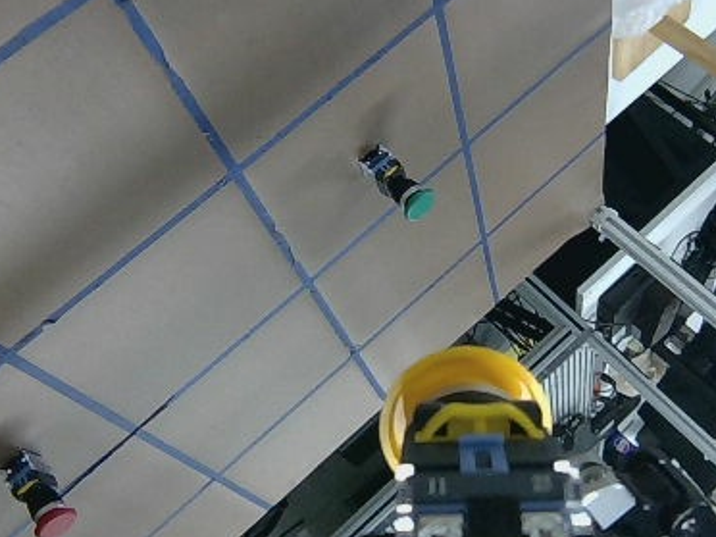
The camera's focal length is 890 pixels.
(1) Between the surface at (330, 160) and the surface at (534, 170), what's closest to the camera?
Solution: The surface at (330, 160).
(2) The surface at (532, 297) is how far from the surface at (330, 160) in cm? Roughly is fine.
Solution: 128 centimetres.
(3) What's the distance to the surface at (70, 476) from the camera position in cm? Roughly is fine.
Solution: 94 centimetres.
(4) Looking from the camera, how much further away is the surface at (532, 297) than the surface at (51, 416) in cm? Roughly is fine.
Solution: 121 centimetres.
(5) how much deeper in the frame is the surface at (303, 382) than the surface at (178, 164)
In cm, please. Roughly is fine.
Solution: 43 centimetres.
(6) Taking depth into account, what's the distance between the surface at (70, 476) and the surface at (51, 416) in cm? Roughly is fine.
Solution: 12 centimetres.
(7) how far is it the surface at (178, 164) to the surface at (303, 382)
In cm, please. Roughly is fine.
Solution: 49 centimetres.
